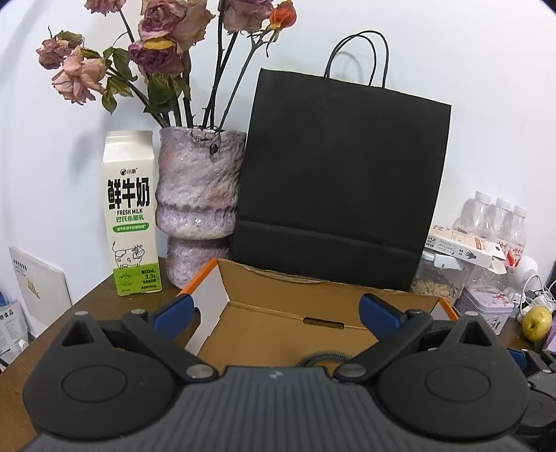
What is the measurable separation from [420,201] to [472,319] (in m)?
0.24

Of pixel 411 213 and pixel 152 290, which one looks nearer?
pixel 411 213

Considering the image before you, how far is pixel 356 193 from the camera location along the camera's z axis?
0.997ft

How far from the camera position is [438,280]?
13.32 inches

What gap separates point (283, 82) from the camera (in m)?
0.28

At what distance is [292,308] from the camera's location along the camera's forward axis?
34.8cm

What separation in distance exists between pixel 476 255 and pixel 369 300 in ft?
0.91

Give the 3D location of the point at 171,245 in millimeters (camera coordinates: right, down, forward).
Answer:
(-158, 20, 366)

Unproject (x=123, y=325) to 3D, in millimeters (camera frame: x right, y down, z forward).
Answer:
(-57, 35, 79)

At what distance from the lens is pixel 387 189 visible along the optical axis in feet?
0.96

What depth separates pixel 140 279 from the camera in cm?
33.9

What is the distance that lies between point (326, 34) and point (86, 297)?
56.4 cm

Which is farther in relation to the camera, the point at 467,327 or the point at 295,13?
the point at 295,13

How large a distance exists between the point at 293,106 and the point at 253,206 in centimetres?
13.5

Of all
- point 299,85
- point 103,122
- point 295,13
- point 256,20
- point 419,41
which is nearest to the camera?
point 295,13

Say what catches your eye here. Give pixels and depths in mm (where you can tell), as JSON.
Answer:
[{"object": "milk carton", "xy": [132, 216], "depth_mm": 305}, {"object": "cable", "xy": [323, 358]}]

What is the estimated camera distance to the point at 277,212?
1.070 feet

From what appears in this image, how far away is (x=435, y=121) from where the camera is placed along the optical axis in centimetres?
25.1
